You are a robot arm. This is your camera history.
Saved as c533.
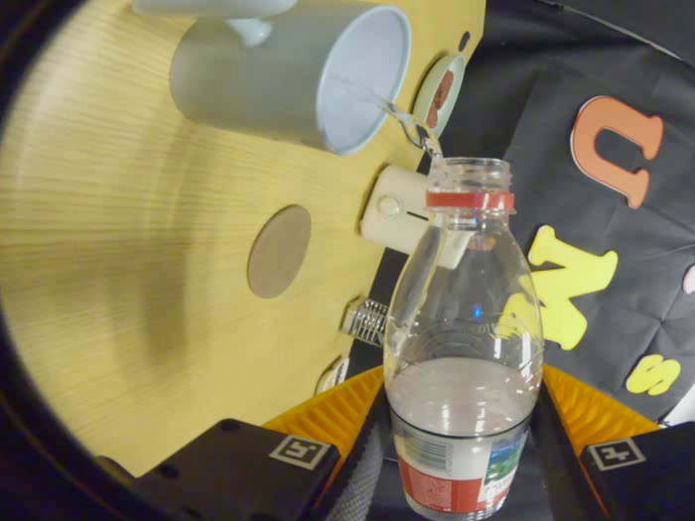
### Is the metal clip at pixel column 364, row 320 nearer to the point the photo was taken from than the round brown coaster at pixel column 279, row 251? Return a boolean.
False

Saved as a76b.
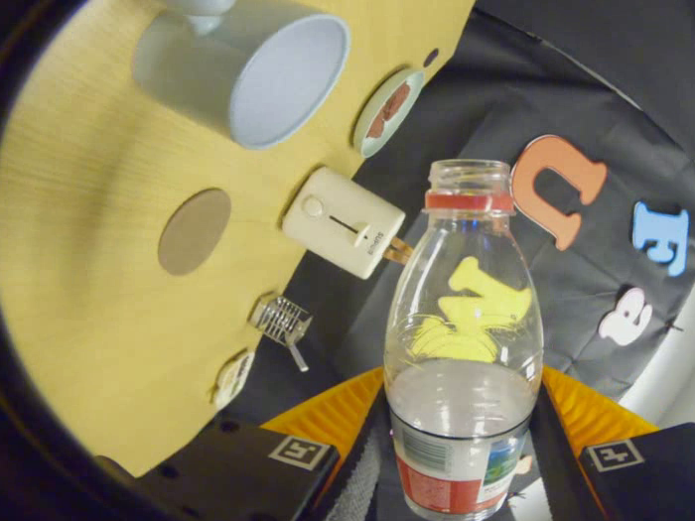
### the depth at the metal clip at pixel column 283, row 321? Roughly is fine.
Around 0.65 m

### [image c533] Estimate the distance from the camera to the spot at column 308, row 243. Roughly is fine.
Around 0.39 m

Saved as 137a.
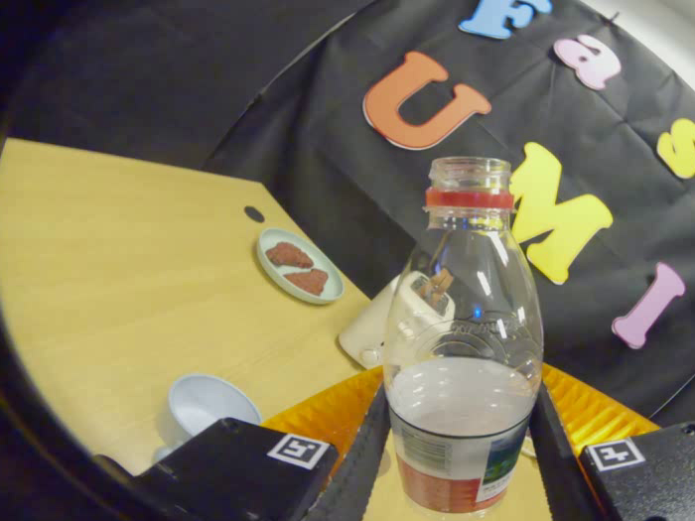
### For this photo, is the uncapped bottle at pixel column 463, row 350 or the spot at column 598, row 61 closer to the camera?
The uncapped bottle at pixel column 463, row 350

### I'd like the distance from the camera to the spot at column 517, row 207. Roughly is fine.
Around 0.75 m

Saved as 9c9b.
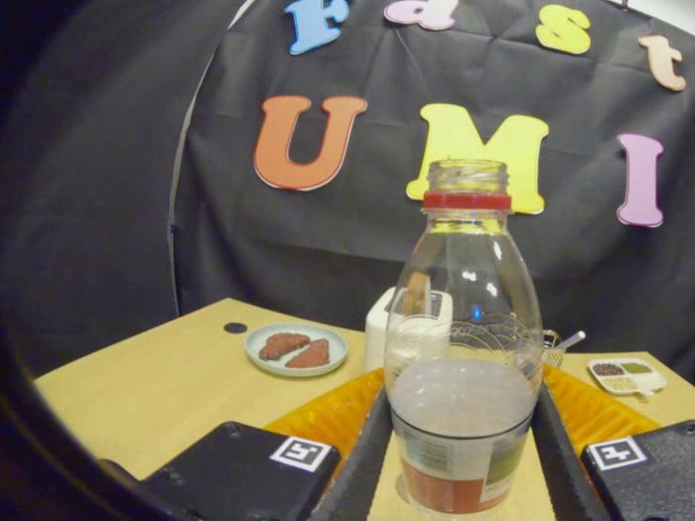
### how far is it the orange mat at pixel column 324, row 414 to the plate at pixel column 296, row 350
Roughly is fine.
Around 0.54 m

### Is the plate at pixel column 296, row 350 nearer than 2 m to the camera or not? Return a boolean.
True

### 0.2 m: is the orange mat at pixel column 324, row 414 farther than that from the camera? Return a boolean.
False

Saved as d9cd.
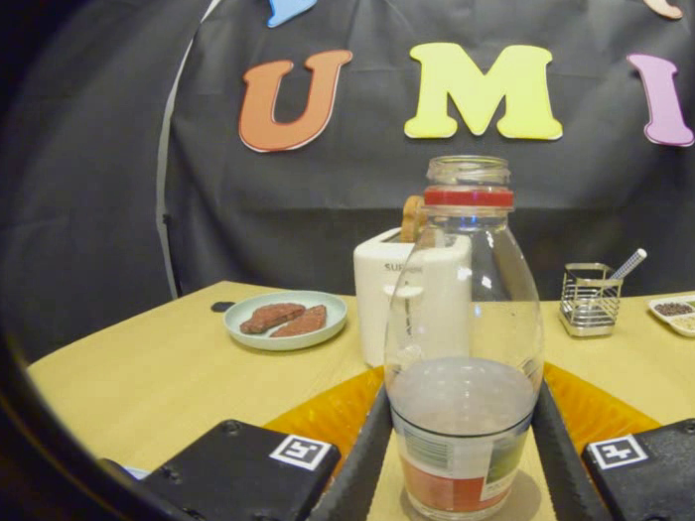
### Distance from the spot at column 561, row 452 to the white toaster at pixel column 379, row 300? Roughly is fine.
Around 0.27 m

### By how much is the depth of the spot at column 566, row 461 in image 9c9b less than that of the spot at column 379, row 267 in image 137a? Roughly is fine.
0.81 m

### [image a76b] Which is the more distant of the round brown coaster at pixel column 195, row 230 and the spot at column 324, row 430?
The round brown coaster at pixel column 195, row 230

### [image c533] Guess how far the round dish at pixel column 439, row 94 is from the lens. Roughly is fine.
Around 0.51 m

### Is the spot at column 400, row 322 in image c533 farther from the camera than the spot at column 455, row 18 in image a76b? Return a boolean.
False

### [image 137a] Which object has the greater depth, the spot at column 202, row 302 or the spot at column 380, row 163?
The spot at column 380, row 163

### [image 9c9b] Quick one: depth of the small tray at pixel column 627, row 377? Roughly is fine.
Around 0.42 m

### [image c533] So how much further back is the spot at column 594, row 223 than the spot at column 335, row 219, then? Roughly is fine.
Around 0.25 m

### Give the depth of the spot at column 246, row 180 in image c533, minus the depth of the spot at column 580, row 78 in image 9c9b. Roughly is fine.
-0.35 m

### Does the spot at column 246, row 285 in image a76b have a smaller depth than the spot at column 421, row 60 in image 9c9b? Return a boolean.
True

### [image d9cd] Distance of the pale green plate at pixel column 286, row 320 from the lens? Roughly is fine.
Around 0.52 m

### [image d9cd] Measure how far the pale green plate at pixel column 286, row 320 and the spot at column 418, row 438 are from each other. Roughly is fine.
Around 0.44 m

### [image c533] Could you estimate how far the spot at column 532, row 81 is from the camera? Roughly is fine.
Around 0.64 m

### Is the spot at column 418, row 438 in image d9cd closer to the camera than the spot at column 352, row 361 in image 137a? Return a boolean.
True

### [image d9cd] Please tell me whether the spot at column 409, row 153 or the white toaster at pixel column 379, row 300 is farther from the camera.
The spot at column 409, row 153

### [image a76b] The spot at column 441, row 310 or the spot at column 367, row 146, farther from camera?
The spot at column 367, row 146

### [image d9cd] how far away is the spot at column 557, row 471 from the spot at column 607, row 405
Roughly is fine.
Around 0.03 m

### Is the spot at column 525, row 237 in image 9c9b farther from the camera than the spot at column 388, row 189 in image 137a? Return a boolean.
False

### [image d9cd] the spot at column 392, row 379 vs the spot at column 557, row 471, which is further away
The spot at column 392, row 379

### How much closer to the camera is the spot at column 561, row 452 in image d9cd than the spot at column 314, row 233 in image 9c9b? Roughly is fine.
0.78 m

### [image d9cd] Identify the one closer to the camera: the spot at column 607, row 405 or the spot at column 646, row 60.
The spot at column 607, row 405

